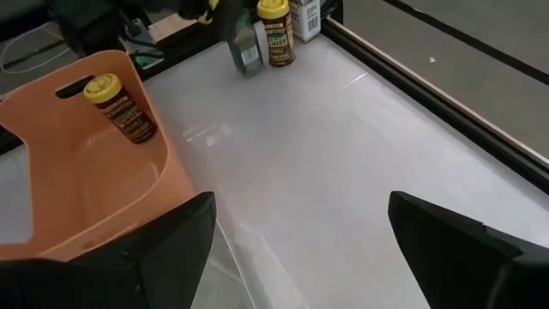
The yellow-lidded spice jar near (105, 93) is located 0.37 metres from the end effector's fingertips.
